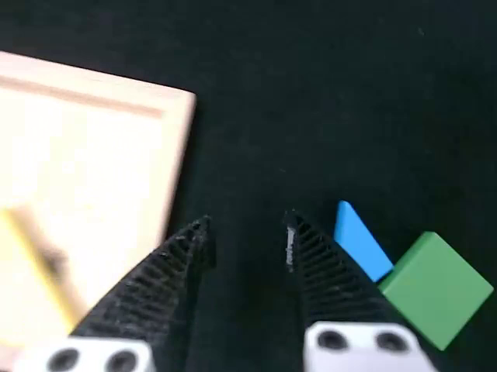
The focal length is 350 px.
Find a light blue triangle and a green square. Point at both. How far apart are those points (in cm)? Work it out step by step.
Light blue triangle: pixel (359, 242), depth ≈ 14.9 cm
Green square: pixel (435, 289), depth ≈ 14.8 cm
Offset across the image ≈ 3.7 cm
Depth offset = 14.9 - 14.8 = 0.1 cm
Straight-line distance = √(offset across the image² + depth offset²) = √(3.7² + 0.1²) = 3.7 cm
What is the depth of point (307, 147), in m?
0.160
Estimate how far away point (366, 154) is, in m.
0.161
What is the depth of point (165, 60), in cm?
16.1
